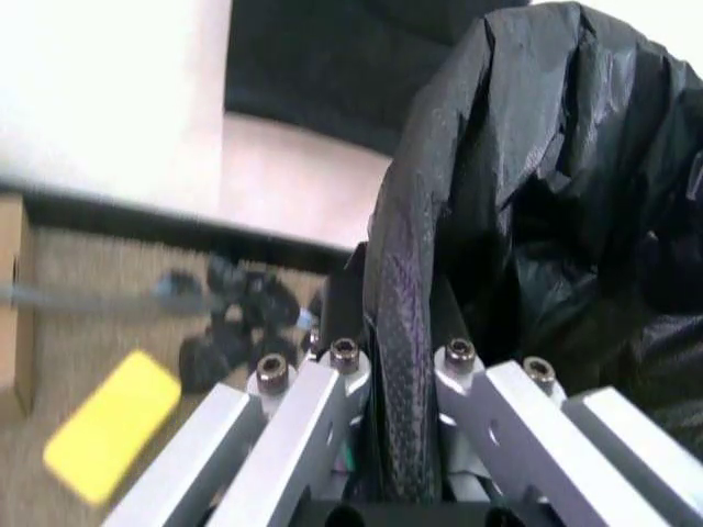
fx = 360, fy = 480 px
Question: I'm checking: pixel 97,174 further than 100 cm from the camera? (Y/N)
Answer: N.

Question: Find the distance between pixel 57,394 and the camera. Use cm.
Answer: Approximately 37.5 cm.

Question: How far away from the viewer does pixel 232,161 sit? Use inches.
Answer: Approximately 18.4 in.

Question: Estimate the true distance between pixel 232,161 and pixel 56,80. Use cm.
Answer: Approximately 18.7 cm.

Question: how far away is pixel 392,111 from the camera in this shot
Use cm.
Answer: Approximately 42.8 cm.

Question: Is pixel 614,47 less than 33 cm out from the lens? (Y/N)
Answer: Y.

